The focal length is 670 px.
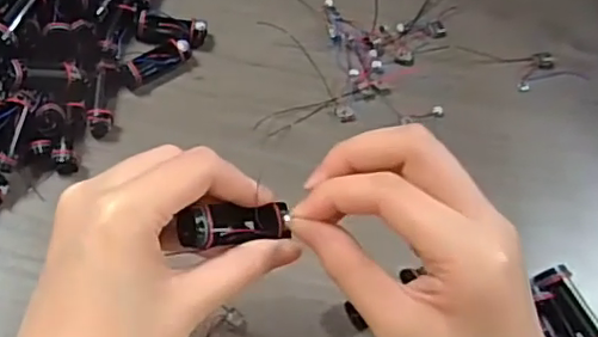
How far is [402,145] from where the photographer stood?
0.264m

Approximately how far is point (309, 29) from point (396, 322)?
0.249m

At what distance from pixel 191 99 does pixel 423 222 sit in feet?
0.696

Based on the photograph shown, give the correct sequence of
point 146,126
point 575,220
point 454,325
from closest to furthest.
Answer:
point 454,325 < point 146,126 < point 575,220

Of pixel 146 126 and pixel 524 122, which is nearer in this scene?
pixel 146 126

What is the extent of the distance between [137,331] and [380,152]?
0.369 feet

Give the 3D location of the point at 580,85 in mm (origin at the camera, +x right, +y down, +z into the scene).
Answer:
(181, -58, 499)

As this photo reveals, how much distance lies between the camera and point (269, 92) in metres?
0.440

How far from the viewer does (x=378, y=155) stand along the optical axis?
0.268 m

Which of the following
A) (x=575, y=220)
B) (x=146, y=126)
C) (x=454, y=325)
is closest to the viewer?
(x=454, y=325)

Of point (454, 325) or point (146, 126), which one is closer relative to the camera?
point (454, 325)

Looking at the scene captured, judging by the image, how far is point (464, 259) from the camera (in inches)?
9.95

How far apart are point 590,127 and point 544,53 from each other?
60 millimetres

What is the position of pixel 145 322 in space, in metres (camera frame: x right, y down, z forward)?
(-0.055, 0.053, 0.232)

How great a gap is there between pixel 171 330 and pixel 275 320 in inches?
5.33

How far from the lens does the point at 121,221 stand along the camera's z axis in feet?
0.755

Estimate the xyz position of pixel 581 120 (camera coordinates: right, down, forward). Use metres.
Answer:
(0.175, -0.034, 0.483)

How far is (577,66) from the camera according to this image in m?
0.507

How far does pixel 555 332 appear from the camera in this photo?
1.308 feet

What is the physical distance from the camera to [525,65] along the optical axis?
1.635 ft

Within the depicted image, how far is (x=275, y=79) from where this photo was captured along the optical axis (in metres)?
0.444

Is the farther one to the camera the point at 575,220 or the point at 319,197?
the point at 575,220

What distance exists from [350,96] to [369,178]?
0.193m
